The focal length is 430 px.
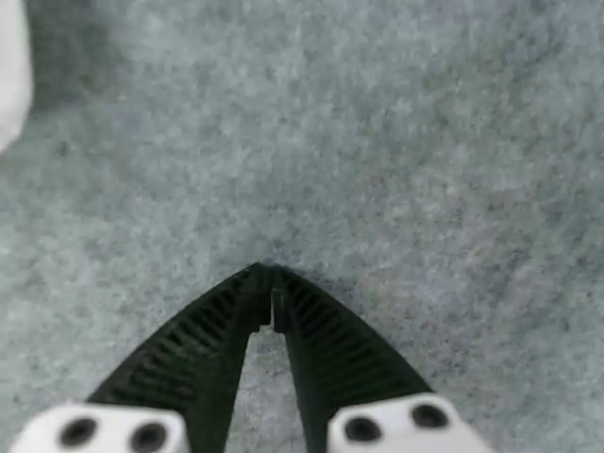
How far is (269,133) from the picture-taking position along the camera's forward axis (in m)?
0.106

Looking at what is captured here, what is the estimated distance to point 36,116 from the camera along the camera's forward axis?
101 millimetres

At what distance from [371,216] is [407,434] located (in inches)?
2.22

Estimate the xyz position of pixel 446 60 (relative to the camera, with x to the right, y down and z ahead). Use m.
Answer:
(0.036, -0.038, 0.103)

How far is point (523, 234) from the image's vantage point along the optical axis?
0.391 feet

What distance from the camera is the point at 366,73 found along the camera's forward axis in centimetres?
10.3

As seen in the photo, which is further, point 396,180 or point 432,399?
point 396,180

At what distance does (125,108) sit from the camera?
0.102 metres

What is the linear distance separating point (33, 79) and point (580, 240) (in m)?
0.147

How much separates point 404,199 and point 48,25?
9.4 centimetres

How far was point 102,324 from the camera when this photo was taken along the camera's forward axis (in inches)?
4.74

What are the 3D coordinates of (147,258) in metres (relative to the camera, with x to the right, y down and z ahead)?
(-0.040, 0.010, 0.115)

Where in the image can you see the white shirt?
[9,85]

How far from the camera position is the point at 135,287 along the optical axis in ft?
0.385

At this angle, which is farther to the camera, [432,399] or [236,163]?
[236,163]

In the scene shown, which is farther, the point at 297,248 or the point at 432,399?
the point at 297,248

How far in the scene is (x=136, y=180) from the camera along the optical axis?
4.25 inches

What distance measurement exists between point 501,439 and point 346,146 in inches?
4.46
